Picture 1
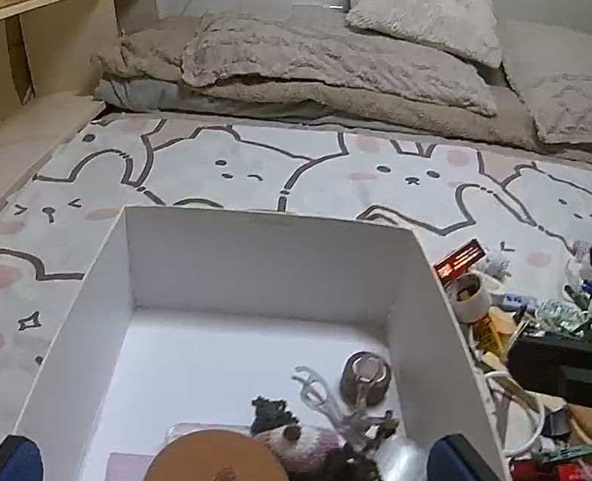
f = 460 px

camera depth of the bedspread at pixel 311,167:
75 centimeters
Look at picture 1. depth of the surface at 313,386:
38 centimeters
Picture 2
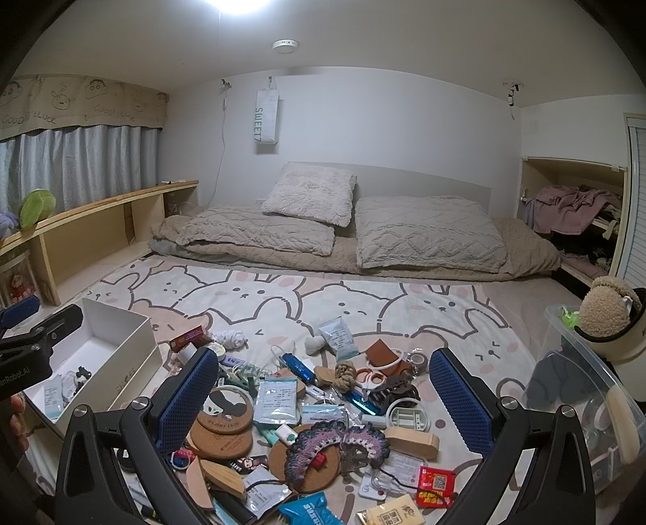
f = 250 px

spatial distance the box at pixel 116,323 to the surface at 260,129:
107 centimeters
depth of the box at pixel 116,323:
41 centimeters
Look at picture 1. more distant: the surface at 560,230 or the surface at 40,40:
The surface at 40,40
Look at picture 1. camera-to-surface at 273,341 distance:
42 centimeters
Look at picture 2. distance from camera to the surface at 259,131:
105 centimeters
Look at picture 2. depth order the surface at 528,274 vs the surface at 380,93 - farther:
The surface at 380,93
